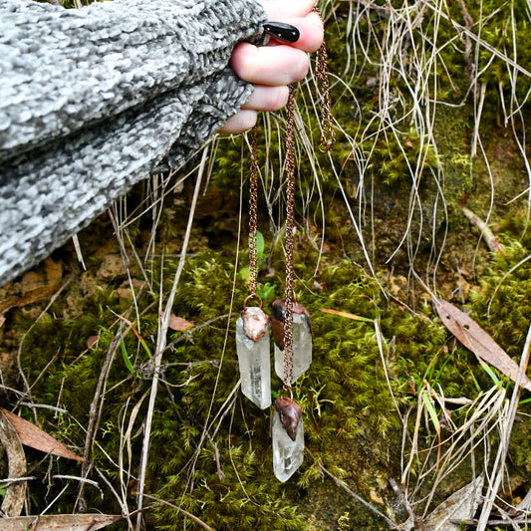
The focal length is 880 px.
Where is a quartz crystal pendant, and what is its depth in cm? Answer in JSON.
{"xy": [254, 356], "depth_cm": 52.0}
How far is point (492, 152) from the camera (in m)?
0.681
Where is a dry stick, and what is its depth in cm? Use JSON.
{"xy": [96, 416], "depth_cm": 56.1}
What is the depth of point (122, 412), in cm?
56.3
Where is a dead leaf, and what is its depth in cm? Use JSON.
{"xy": [455, 508], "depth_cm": 54.8}
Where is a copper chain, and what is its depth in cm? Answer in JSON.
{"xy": [289, 199], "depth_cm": 51.6}
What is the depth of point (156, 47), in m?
0.426
